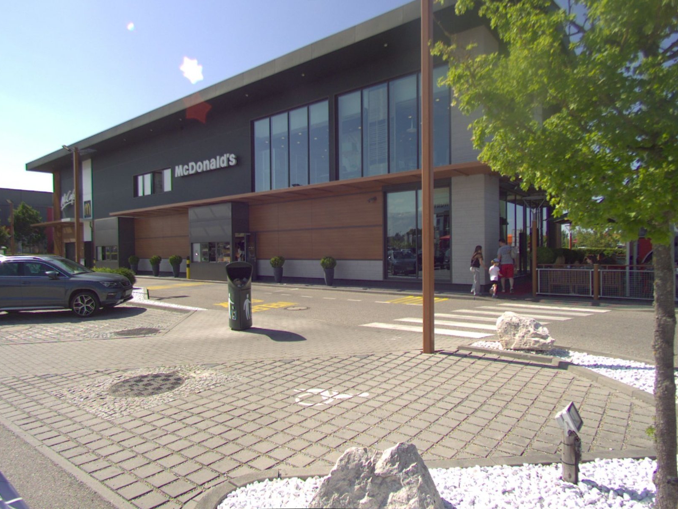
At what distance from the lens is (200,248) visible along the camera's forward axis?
2214 centimetres

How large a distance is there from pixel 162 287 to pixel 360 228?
9793mm

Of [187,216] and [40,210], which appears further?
[40,210]

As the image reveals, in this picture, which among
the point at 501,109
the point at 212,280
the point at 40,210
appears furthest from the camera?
the point at 40,210

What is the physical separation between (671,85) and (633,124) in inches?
8.7

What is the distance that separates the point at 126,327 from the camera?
9.32 m

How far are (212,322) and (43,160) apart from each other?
33216 mm

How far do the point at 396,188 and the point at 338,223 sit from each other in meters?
2.97

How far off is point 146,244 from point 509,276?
73.8 ft

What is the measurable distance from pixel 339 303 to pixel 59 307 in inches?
302

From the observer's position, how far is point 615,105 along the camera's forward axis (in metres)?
2.48

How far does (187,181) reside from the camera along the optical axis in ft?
79.5

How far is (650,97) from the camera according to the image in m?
2.33

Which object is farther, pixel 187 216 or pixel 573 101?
pixel 187 216

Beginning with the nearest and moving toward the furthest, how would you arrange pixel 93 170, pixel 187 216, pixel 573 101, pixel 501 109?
pixel 501 109, pixel 573 101, pixel 187 216, pixel 93 170

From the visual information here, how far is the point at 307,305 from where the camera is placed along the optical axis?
507 inches

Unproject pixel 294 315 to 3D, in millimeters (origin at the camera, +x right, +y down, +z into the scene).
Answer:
(-1153, 1508, 10729)

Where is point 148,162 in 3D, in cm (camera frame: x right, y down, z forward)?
(-1247, -585, 2688)

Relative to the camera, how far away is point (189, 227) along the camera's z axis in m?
22.2

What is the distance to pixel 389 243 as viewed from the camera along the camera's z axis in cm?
1663

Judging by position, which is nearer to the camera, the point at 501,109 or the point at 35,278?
the point at 501,109

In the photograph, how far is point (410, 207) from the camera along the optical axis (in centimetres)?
1647

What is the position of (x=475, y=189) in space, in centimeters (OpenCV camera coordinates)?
(455, -210, 1442)
